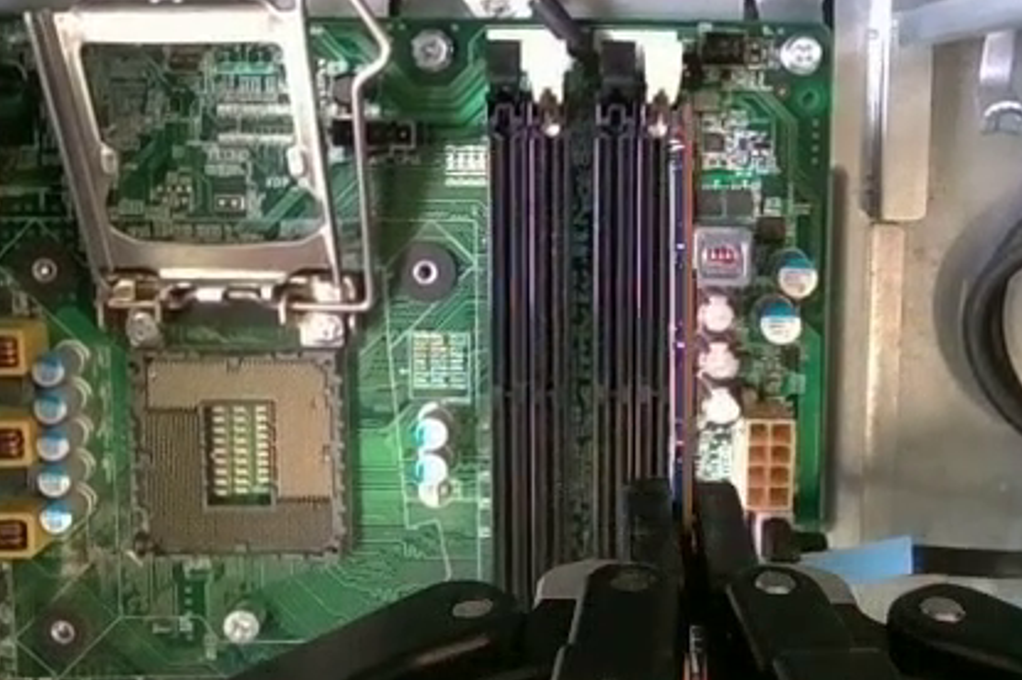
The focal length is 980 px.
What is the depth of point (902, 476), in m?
0.217
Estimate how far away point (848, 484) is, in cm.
21.2
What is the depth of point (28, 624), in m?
0.198
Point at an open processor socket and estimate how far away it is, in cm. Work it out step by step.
Position in the image: (230, 459)
Edges: (137, 456), (339, 452)
Apparent size = √((339 - 137)² + (456 - 452)²) = 202 px
Physical size ≈ 4.0 cm
Distance from the camera = focal length · physical size / apparent size = 980 · 4.0 / 202 = 19.4 cm
